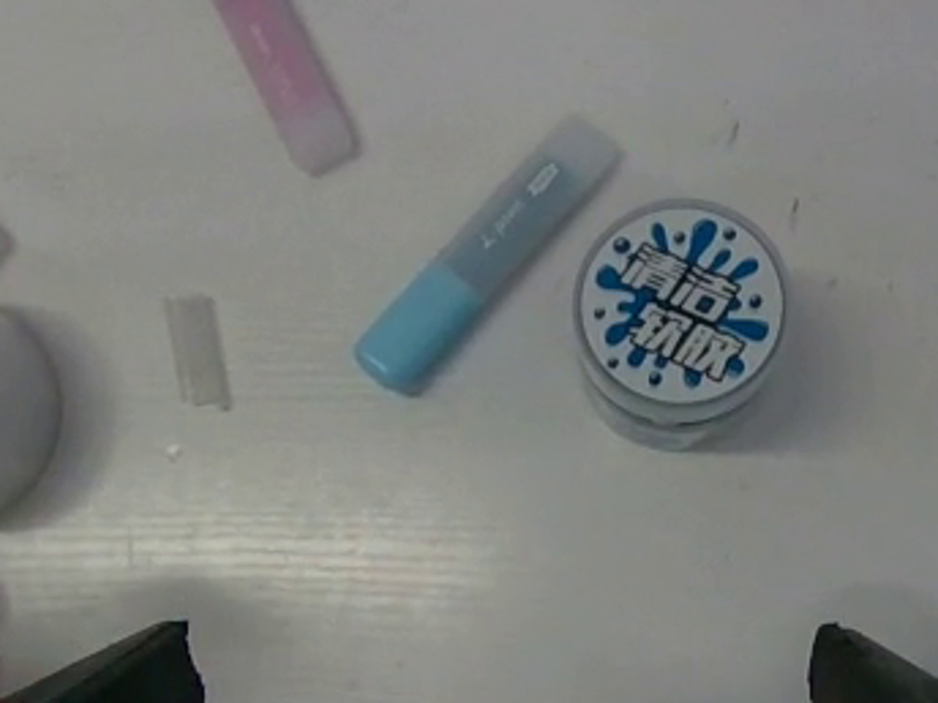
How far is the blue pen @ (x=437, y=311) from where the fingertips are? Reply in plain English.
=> Measured from the fingertips, the blue pen @ (x=437, y=311) is 9.5 in away.
